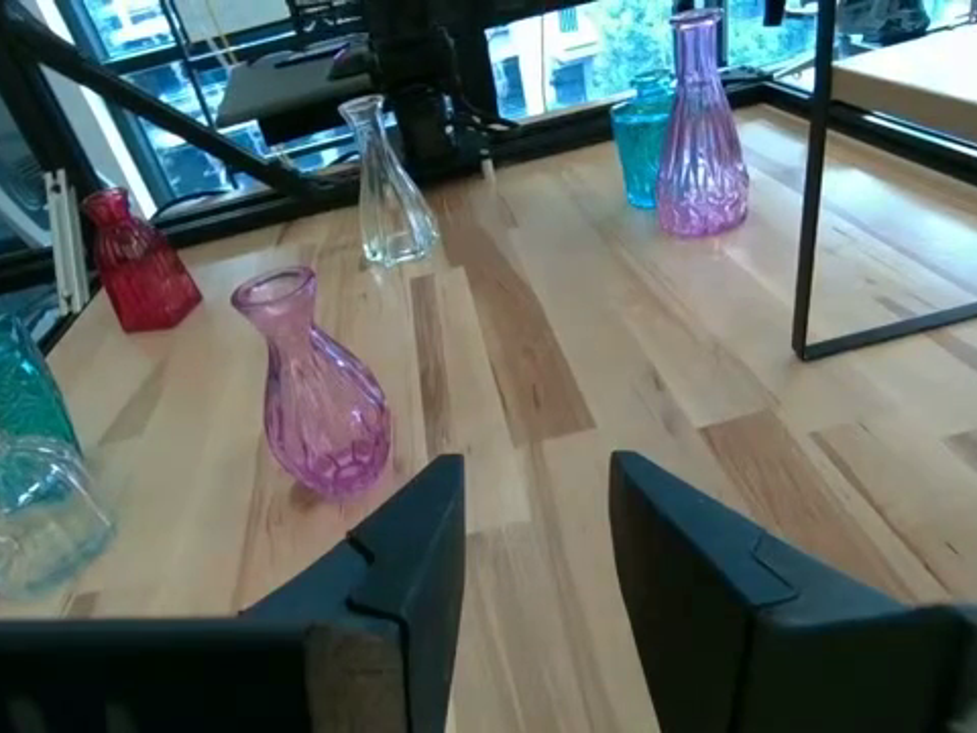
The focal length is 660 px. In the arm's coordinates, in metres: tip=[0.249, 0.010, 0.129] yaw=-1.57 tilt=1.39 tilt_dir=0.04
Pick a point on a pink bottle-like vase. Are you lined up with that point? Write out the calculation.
Pink bottle-like vase: at (326, 404)
Spot straight below the gripper: below the picture
Gap right in the picture ≈ -0.100 m
Gap up in the picture ≈ 0.168 m
Picture right, in the arm's axes = (cos(yaw), sin(yaw)) = (cos(-1.57), sin(-1.57)) = (0.001, -1.000)
Picture up, in the arm's axes = (-sin(yaw), cos(yaw)) = (1.000, 0.001)
Move = gap right × picture right + gap up × picture up = -0.100 × (0.001, -1.000) + 0.168 × (1.000, 0.001) = (0.168, 0.100) m
Target = tip + move = (0.249, 0.010) + (0.168, 0.100) = (0.417, 0.110) m
Length of the move = √(0.168² + 0.100²) = 0.196 m
Lined up (within 0.02 m)? 0.196 ≥ 0.02, so no
